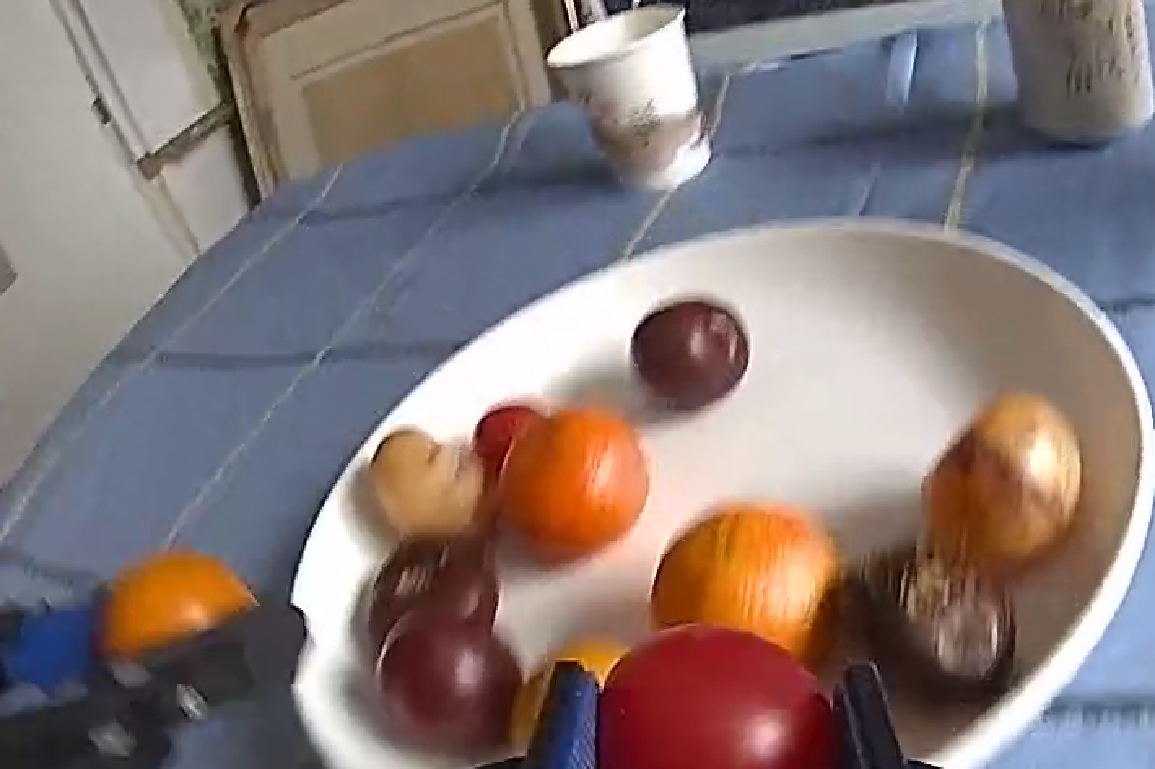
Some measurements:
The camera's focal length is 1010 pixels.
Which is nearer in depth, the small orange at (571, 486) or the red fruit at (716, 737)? the red fruit
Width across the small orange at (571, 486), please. approximately 4.5 cm
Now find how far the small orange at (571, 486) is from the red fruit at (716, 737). approximately 18.1 cm
